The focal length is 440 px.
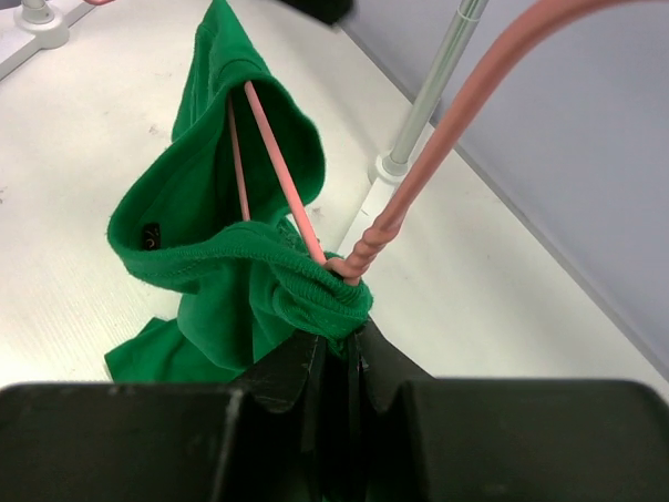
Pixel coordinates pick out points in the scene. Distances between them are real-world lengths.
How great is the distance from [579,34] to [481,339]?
380 mm

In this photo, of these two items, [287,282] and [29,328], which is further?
[29,328]

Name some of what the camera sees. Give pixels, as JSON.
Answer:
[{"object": "thin pink-red wire hanger", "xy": [435, 142]}, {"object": "large bright green fabric t-shirt", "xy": [209, 275]}]

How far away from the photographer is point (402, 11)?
0.678 metres

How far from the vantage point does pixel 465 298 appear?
56.5 cm

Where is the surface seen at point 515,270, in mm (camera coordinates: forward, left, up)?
(605, -253, -28)

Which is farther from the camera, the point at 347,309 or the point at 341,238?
the point at 341,238

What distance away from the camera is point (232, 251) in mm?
126

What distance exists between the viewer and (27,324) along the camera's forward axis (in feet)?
1.410

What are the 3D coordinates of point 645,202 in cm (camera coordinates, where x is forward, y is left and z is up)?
(53.0, -38.4, 6.0)

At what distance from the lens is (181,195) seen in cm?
17.7

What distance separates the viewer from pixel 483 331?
1.801ft

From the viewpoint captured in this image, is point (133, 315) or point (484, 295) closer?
point (133, 315)

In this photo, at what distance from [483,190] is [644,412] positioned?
66.9cm

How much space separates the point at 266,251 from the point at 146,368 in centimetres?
36.5

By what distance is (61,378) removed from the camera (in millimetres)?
416

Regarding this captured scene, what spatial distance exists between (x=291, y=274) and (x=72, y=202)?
18.88 inches

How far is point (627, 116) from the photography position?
502 millimetres
